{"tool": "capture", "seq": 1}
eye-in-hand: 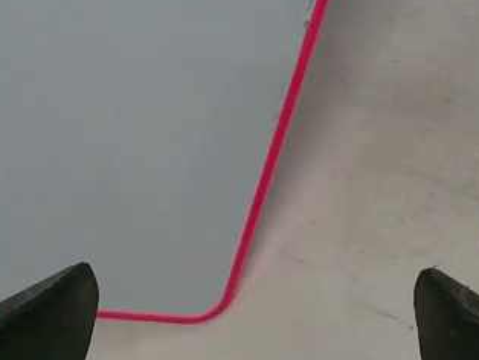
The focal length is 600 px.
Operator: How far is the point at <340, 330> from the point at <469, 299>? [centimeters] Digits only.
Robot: 24.0
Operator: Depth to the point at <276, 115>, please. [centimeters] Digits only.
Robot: 32.3
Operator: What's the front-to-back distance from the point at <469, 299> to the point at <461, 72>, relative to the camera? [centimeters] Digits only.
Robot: 22.3
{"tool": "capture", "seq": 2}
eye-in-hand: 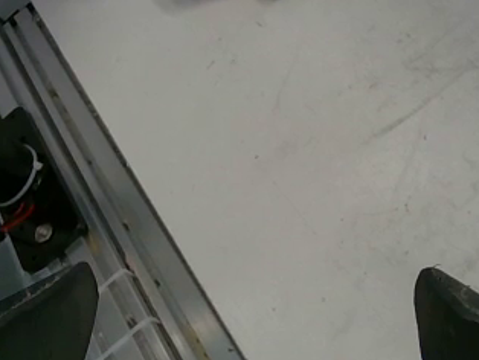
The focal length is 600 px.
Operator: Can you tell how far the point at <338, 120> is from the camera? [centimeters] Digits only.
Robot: 47.5
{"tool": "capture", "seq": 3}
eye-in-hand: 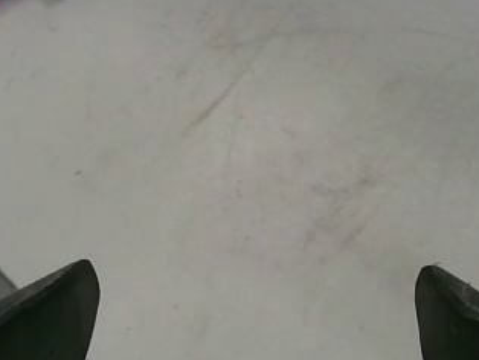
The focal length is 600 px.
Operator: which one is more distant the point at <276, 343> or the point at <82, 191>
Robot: point at <82, 191>
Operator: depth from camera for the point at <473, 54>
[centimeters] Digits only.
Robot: 38.0
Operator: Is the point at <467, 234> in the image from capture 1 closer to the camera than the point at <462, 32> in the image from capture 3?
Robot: Yes.
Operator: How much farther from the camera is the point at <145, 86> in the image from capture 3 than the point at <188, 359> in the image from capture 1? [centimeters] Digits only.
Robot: 8.5
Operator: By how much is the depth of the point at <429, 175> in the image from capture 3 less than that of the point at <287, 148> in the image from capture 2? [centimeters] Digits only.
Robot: 12.0
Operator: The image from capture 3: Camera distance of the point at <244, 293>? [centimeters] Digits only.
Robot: 38.4
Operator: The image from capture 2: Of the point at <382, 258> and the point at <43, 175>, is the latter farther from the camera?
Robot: Yes.
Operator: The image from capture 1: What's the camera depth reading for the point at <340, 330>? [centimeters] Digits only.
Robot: 34.5
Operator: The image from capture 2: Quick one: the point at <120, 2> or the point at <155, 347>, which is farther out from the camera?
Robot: point at <120, 2>
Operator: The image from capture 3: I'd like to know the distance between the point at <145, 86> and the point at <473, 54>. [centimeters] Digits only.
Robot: 24.1
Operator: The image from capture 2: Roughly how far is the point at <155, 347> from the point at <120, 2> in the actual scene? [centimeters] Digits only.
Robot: 39.7
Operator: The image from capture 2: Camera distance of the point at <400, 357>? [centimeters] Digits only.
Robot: 37.0
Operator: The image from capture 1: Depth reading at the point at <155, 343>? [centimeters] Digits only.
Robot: 40.0
